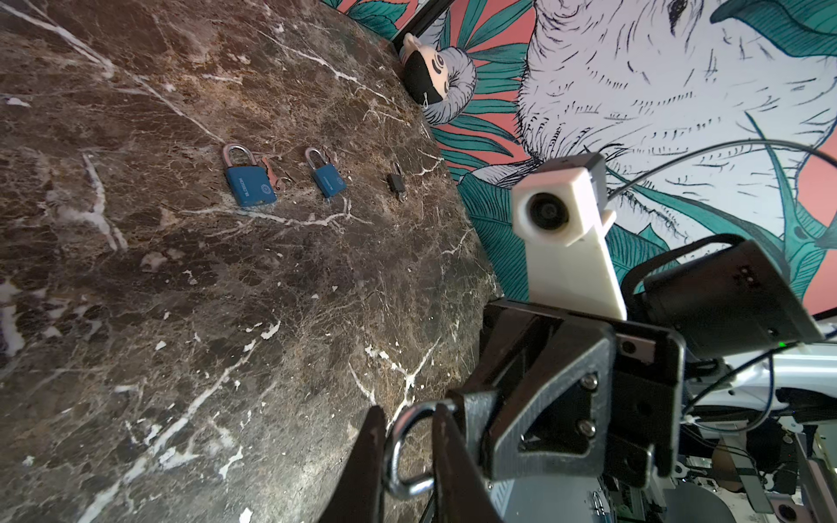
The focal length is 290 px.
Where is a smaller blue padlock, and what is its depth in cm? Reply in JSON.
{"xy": [327, 177], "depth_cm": 37.2}
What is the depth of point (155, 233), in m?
0.228
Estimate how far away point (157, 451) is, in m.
0.189
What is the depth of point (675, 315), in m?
0.180
